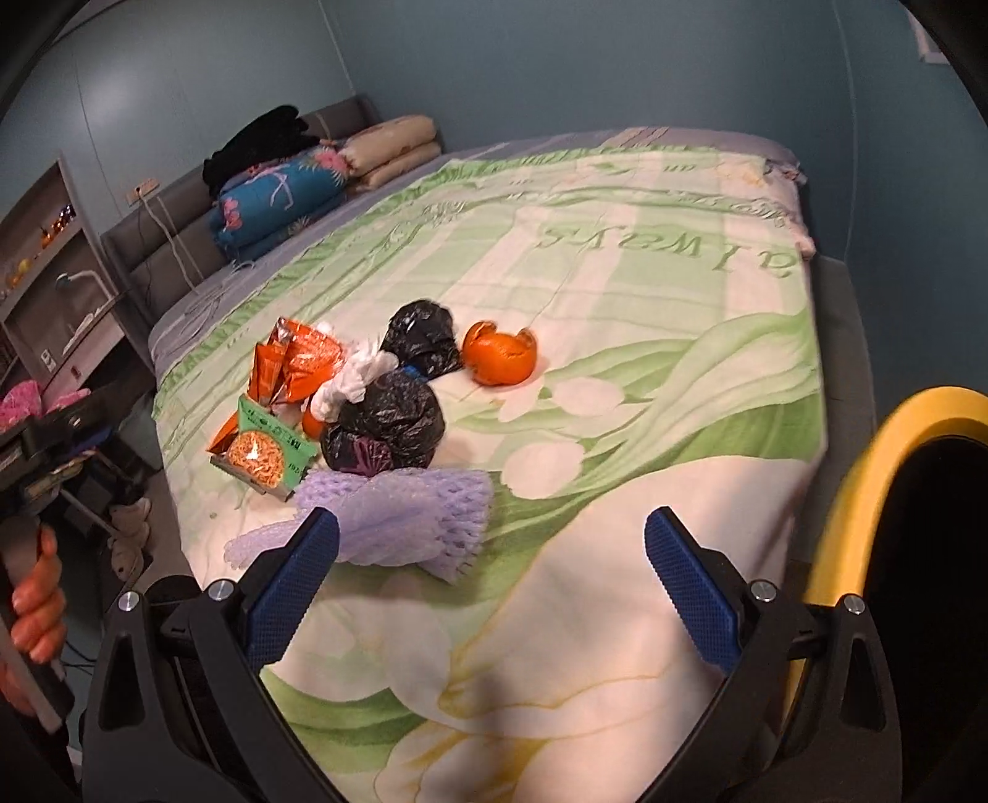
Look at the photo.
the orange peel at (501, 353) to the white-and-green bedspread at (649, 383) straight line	11.4 centimeters
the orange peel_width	6.1 centimeters
